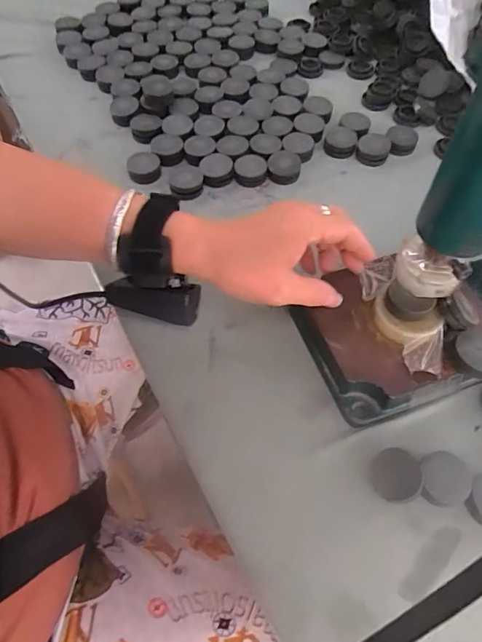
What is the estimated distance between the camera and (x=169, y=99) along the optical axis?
50.9cm

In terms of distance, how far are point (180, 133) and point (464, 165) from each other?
340mm

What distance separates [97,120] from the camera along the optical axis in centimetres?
51.0

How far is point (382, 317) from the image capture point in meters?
0.328

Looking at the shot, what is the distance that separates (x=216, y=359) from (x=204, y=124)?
280 millimetres

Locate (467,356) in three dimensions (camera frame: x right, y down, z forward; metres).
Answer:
(0.155, 0.024, 0.310)

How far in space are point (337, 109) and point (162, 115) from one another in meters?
0.202

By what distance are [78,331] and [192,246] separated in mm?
196

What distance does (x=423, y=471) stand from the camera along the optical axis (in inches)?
11.55

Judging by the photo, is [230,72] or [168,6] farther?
[168,6]

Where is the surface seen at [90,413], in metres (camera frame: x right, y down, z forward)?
(-0.146, 0.090, 0.438)

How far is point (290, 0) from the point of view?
2.195 ft

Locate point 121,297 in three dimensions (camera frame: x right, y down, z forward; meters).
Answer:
(-0.094, -0.019, 0.355)

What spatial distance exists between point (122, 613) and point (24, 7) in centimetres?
77.9

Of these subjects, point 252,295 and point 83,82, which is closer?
point 252,295

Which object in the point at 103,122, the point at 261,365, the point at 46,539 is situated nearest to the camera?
the point at 46,539

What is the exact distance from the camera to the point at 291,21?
625 millimetres

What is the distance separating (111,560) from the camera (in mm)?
350

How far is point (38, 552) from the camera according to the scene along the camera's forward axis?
28.6 cm

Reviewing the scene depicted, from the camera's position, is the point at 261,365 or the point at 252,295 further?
the point at 261,365

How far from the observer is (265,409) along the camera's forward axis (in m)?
0.339

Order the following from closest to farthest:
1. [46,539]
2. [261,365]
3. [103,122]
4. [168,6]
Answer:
[46,539] < [261,365] < [103,122] < [168,6]

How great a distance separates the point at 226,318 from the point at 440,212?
7.25 inches
